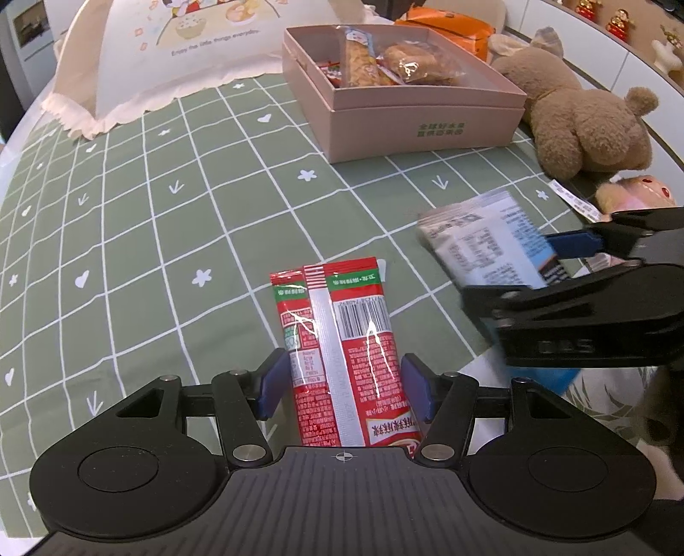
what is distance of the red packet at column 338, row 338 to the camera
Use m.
About 0.16 m.
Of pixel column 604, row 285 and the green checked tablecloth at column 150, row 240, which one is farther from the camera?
The green checked tablecloth at column 150, row 240, by depth.
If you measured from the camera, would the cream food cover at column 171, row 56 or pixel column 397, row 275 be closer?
Closer: pixel column 397, row 275
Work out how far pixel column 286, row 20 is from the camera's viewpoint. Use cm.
Its depth is about 32 cm.
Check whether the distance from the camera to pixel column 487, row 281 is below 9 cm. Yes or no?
No.
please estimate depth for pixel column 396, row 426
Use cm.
Estimated at 14 cm.
